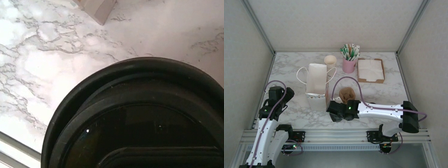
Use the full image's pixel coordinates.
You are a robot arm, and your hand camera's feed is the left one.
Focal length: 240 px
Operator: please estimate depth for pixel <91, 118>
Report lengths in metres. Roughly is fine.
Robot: 0.08 metres
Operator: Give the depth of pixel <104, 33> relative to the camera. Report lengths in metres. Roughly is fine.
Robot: 0.21 metres
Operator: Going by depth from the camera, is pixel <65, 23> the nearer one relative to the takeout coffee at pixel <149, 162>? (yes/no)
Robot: no
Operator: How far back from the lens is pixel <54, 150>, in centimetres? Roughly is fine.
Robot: 8 centimetres
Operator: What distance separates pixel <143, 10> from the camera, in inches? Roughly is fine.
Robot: 8 inches
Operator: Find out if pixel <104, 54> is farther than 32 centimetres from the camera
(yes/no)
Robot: no
